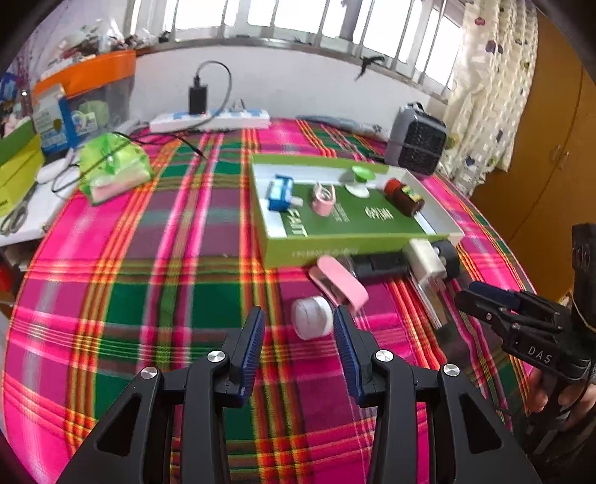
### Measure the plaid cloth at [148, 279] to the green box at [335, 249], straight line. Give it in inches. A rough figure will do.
6 inches

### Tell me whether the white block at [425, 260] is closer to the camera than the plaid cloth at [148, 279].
no

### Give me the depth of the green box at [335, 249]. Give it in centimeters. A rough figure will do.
18 centimeters

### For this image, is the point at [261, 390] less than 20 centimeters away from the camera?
yes

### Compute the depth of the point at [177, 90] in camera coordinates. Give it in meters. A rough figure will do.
0.46 meters

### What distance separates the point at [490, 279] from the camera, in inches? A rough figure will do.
9 inches

